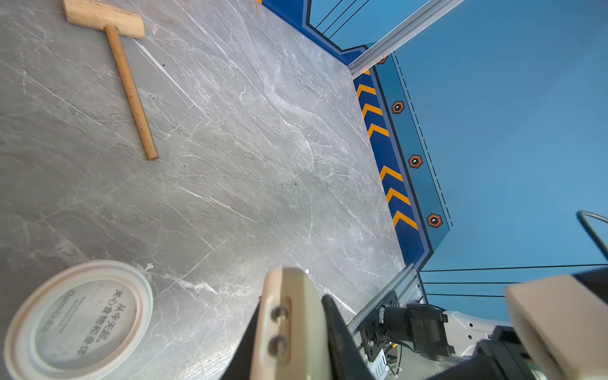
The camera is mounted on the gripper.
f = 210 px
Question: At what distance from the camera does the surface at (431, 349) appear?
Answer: 404 millimetres

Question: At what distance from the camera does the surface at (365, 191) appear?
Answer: 645 millimetres

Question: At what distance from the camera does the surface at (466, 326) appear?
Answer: 381 millimetres

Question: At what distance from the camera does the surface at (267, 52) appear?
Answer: 481 millimetres

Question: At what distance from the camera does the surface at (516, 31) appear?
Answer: 574 millimetres

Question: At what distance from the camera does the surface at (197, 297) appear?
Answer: 257 millimetres

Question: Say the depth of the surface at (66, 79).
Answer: 223 millimetres

